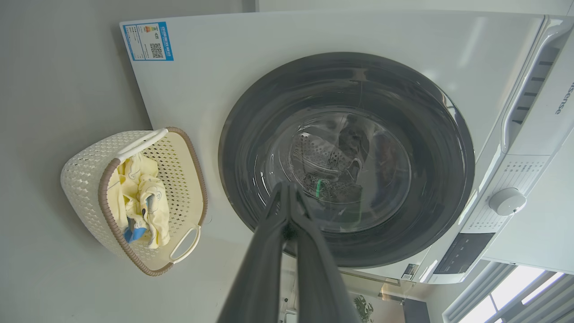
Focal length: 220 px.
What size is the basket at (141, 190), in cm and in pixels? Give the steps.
True size ≈ 30.5 cm
Opposite edges: (109, 136), (181, 259)
Size in the image = √((181 - 109)² + (259 - 136)²) = 143 px
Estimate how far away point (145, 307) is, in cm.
59.9
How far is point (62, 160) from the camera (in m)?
0.369
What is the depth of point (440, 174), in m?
0.378
